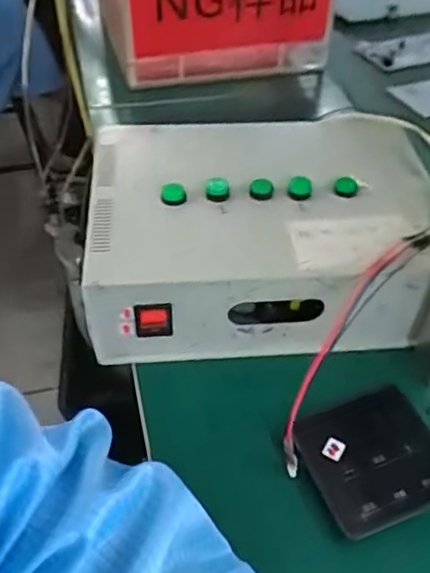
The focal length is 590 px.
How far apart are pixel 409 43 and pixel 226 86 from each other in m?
0.301

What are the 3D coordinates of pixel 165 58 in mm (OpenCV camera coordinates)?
(-55, -258, 676)

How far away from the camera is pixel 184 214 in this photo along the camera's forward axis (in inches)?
16.36

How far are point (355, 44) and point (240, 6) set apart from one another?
21.6cm

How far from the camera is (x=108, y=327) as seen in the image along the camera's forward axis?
394 mm

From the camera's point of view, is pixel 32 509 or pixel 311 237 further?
pixel 311 237

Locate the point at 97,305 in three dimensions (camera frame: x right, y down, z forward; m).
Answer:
(-0.076, 0.013, 0.378)

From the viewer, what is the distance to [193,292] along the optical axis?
377 millimetres

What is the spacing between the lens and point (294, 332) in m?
0.414

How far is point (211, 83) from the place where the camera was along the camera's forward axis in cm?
71.6

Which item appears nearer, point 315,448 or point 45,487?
point 45,487

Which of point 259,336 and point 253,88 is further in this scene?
point 253,88

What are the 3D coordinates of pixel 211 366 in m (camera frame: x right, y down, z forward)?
(-0.002, 0.058, 0.427)

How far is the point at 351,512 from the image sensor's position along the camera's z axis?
32.9cm

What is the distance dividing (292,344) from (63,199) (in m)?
0.738

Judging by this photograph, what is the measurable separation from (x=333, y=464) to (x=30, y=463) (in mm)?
182

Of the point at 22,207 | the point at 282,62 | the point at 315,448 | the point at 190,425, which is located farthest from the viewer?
the point at 22,207

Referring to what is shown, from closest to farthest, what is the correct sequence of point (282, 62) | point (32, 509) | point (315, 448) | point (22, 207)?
point (32, 509)
point (315, 448)
point (282, 62)
point (22, 207)

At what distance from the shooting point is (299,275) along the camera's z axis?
1.218 ft

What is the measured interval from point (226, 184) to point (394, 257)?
12.8 centimetres

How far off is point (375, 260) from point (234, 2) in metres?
0.408

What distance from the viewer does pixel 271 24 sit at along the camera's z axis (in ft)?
2.235

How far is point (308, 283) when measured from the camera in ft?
1.250
